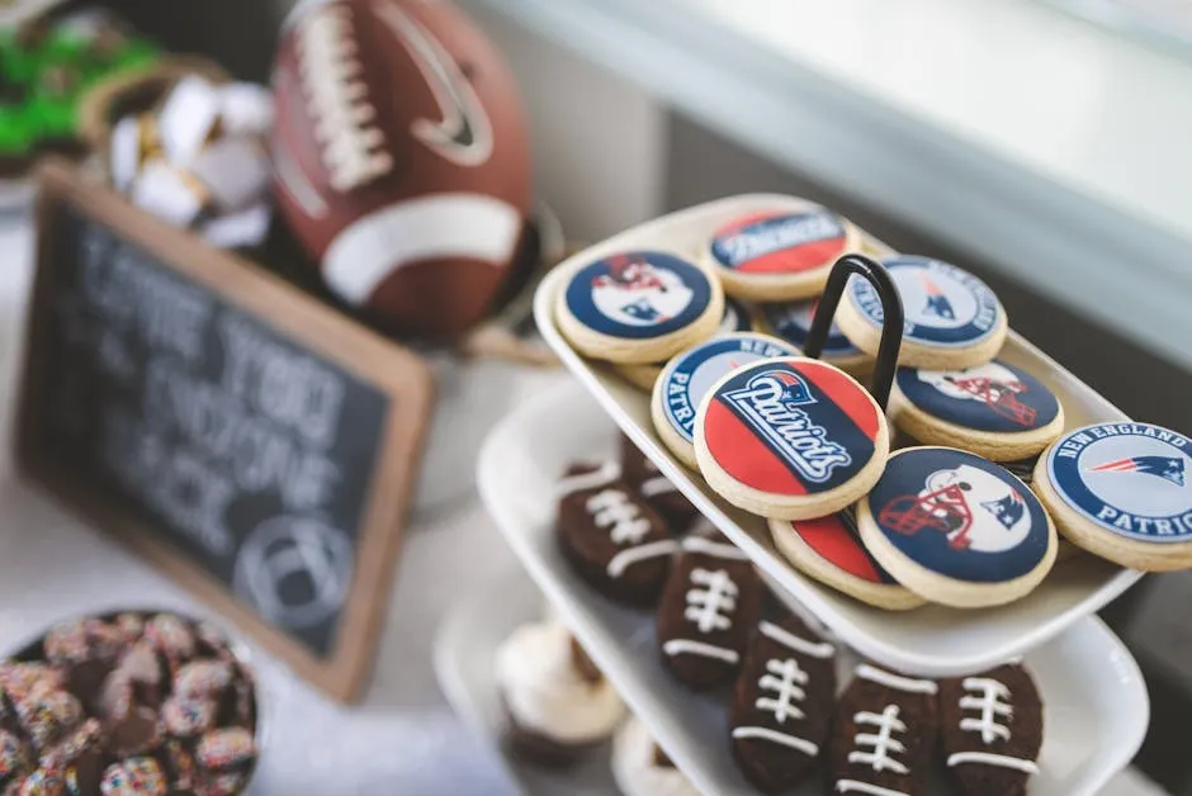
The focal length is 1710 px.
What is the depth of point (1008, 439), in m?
0.568
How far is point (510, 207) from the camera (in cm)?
79.5
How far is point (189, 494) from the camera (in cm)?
82.0
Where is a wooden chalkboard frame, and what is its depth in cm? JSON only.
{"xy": [297, 328], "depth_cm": 76.1}
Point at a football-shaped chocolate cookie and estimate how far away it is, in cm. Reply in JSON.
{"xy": [708, 612], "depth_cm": 65.3}
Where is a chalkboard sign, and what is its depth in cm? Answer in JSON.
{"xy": [221, 426], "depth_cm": 80.3}
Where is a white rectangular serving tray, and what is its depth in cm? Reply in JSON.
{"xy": [752, 534], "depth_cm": 55.6}
